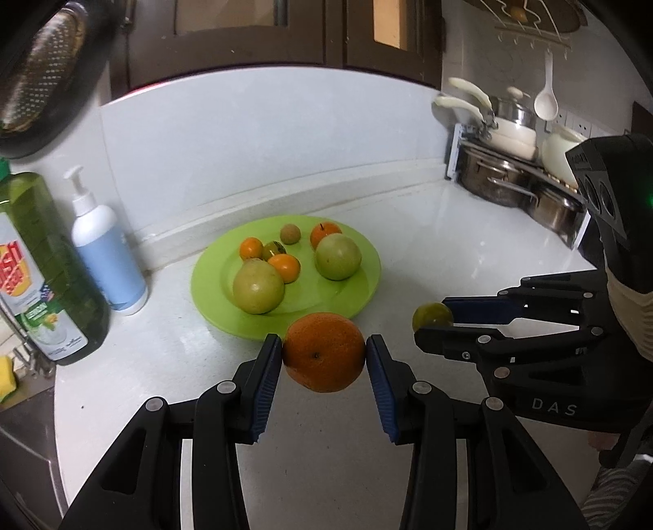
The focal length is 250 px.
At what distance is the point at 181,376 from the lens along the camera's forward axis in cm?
19.0

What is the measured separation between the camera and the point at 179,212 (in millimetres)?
303

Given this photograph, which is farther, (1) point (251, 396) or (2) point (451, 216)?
(2) point (451, 216)

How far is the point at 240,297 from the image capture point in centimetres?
21.9

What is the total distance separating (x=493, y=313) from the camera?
0.435ft

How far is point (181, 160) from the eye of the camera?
10.40 inches

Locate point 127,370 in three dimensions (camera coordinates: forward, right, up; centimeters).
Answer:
(18.5, -20.1, -9.6)

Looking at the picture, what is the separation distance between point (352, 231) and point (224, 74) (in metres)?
0.280

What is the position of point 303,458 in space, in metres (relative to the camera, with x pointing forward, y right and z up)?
(0.145, -0.015, -0.130)

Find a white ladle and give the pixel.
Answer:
[547, 97]

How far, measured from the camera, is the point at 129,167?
0.733 ft

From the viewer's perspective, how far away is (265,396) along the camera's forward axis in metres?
0.086

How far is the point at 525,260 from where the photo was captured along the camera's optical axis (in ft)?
1.070

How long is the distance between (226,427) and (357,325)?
189 millimetres

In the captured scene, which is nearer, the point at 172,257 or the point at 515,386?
the point at 515,386

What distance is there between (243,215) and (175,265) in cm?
12.4

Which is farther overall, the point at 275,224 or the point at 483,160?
the point at 483,160

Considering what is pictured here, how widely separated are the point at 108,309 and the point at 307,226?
0.309m
